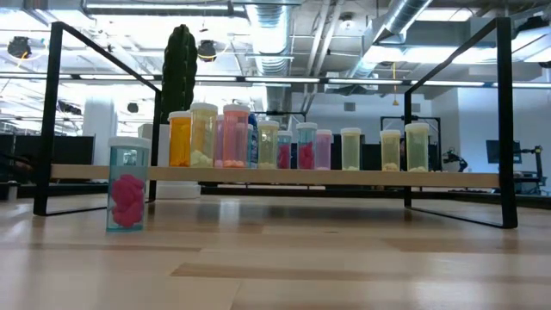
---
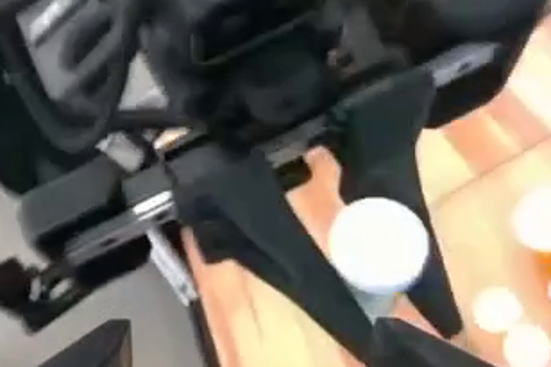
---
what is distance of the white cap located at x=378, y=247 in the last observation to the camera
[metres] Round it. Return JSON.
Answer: {"answer_m": 0.16}
